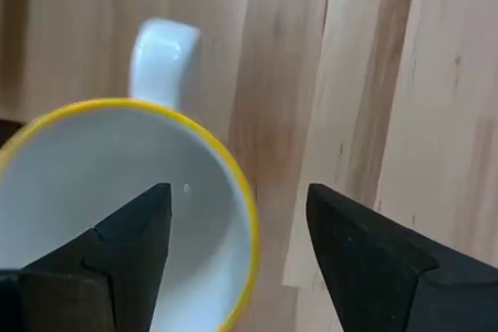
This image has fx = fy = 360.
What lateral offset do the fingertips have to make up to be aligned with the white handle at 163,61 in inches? Left 1.0 inches.
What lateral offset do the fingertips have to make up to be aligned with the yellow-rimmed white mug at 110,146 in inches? Left 1.6 inches.
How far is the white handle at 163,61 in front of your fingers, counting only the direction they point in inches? Around 0.5 inches.
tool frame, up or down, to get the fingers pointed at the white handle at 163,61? Up.
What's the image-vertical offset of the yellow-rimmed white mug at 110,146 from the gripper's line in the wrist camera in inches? Up 0.6 inches.
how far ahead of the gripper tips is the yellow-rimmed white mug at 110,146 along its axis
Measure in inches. Around 0.2 inches.
